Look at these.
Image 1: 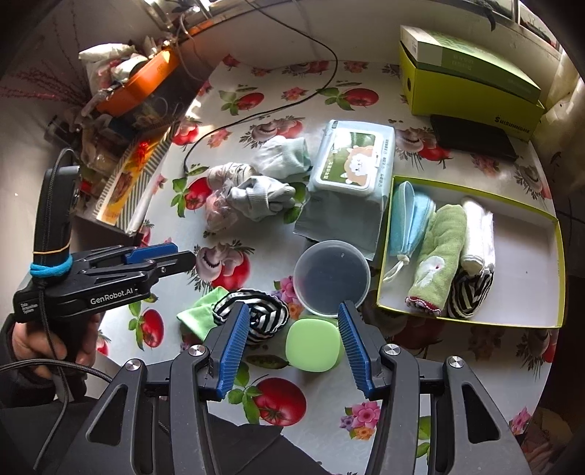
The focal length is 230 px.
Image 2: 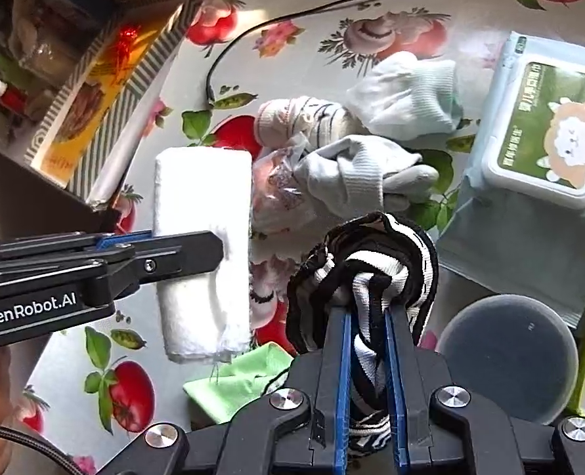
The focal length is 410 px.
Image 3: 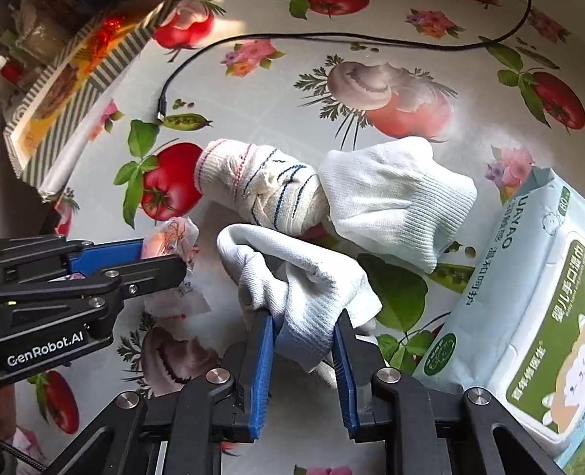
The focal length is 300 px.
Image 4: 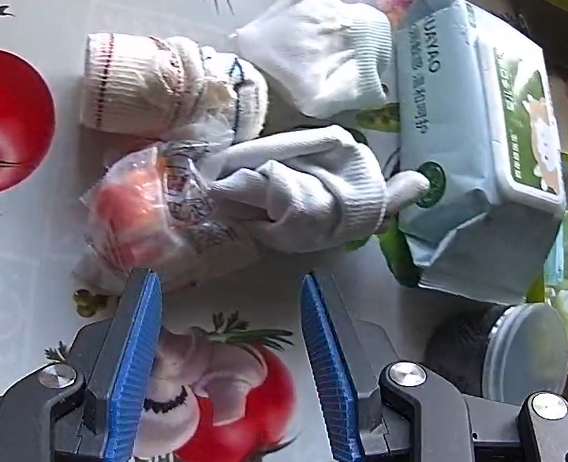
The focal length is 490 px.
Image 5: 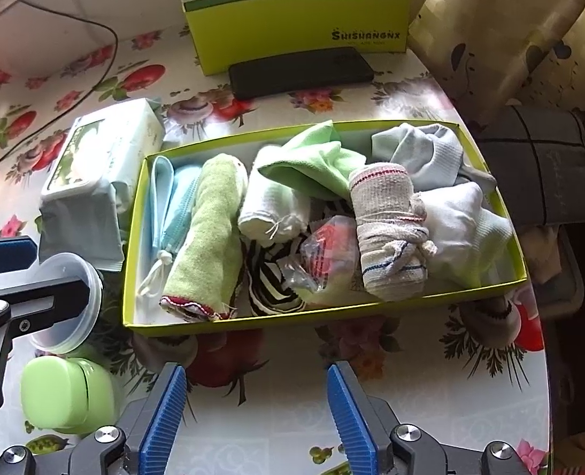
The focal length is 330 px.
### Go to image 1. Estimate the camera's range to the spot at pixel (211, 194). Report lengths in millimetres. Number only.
360

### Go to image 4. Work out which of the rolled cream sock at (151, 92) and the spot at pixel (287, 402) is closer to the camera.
rolled cream sock at (151, 92)

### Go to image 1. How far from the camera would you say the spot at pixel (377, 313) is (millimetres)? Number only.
227

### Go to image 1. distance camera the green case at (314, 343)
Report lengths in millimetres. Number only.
181

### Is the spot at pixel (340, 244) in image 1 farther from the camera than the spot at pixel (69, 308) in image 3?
Yes

